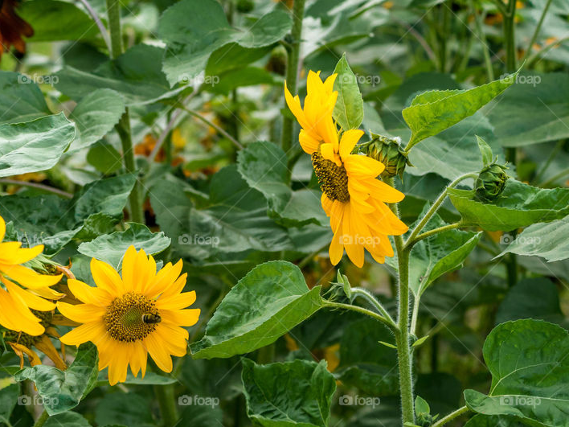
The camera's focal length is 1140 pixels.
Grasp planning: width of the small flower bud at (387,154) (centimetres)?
3.0 cm
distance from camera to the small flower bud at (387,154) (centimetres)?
75.6 cm
